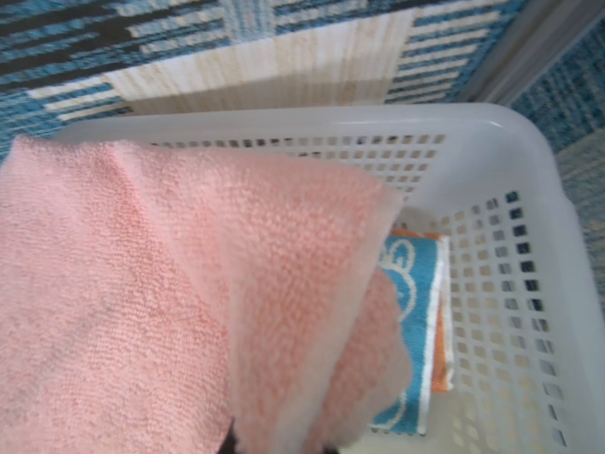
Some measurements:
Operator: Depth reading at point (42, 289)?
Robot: 12.7 centimeters.
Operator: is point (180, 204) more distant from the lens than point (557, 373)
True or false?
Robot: False.
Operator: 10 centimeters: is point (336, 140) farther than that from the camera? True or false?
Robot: True.
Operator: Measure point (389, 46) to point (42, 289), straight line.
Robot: 29.9 centimeters.
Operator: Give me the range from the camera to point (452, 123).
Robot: 17.8 centimeters.
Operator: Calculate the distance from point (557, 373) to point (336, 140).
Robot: 17.8 centimeters.
